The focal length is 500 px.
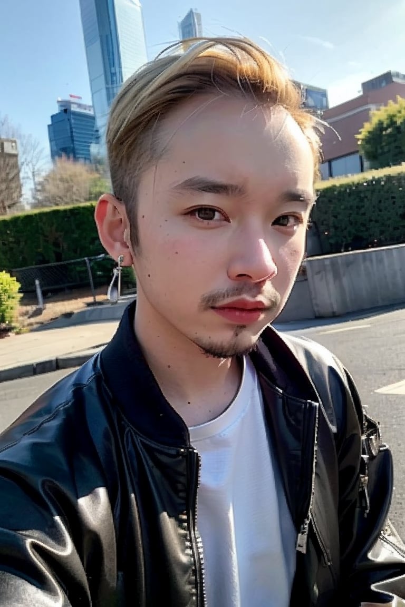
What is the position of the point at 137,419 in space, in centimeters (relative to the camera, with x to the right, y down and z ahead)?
(-13, 24, 102)

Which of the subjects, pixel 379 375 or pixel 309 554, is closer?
pixel 309 554

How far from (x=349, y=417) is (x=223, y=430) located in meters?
0.40

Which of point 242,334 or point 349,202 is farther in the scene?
point 349,202

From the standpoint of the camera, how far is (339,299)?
28.0ft

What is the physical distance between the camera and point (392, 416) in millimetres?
3588

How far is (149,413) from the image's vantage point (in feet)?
3.38

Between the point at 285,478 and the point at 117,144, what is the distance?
2.94 feet

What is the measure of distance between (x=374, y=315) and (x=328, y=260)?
1.34 metres

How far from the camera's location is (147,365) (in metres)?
1.12

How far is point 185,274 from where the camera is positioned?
1041 mm

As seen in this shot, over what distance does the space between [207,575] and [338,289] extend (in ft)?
26.0

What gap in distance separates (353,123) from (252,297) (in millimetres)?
40232

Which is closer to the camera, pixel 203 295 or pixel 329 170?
pixel 203 295

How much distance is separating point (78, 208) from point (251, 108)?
16846 mm

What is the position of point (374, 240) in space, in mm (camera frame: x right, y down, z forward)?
(3929, -1442, 11375)

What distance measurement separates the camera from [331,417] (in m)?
1.30

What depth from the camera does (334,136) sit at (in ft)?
6.60

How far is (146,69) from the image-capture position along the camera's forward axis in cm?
117

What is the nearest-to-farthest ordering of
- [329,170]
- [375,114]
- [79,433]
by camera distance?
[79,433], [375,114], [329,170]

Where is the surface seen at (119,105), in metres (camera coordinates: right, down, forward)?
(-0.20, -0.47, 1.18)

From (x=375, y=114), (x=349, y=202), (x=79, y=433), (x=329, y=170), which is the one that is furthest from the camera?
(x=329, y=170)

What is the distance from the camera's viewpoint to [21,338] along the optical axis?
1026cm
